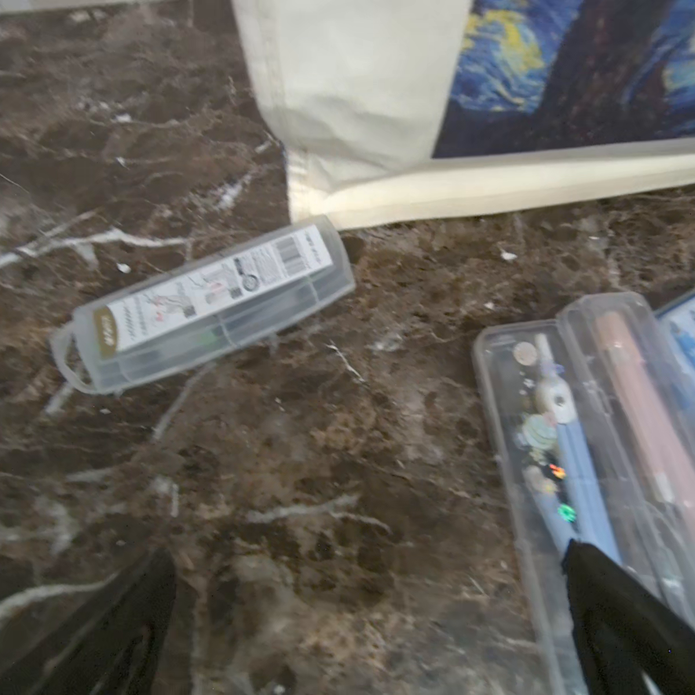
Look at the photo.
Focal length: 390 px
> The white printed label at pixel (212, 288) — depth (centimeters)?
~18.2 cm
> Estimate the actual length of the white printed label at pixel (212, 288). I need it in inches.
~4.3 in
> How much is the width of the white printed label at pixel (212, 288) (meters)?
~0.023 m
